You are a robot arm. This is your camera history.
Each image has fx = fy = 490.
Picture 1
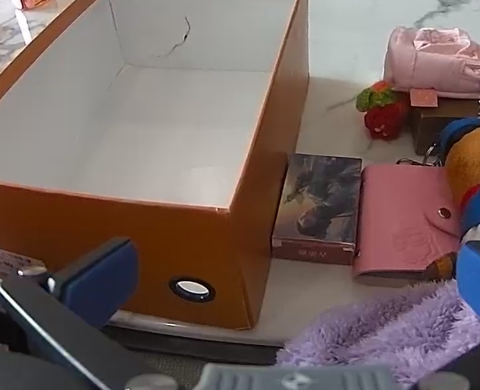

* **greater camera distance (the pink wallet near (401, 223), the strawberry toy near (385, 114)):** The strawberry toy
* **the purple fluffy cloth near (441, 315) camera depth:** 8.2 inches
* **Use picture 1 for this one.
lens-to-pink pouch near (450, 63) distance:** 13.9 inches
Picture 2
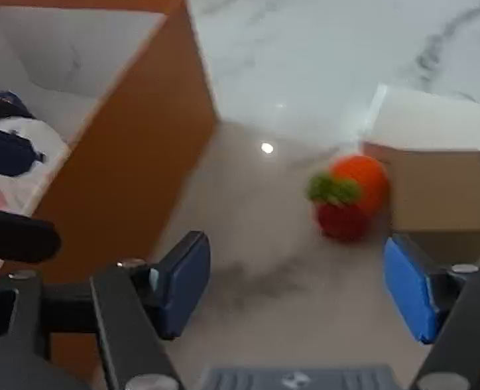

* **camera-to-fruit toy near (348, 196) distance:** 11.1 inches
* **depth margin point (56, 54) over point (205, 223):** 2.4 inches
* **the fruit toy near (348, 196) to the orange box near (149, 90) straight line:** 5.2 inches
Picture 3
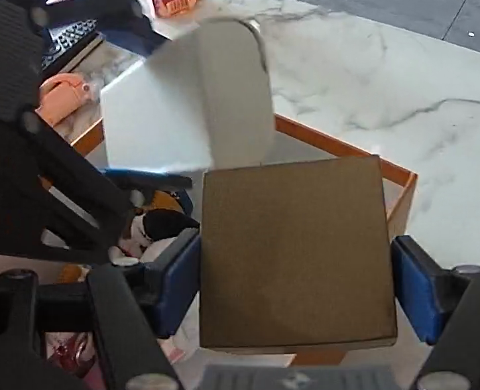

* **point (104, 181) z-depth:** 7.0 inches
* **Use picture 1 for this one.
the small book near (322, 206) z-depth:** 13.5 inches
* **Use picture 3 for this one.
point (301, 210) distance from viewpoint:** 5.1 inches
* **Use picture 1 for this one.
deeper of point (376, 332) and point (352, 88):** Point (352, 88)
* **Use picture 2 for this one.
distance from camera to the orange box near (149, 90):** 11.2 inches
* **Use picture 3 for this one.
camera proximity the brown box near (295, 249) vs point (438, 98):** The brown box near (295, 249)
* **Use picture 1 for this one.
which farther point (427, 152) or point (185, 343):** Point (427, 152)
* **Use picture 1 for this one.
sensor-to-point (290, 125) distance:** 14.6 inches
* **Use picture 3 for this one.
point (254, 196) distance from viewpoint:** 5.3 inches
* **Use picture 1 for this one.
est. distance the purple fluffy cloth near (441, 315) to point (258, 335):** 5.2 inches
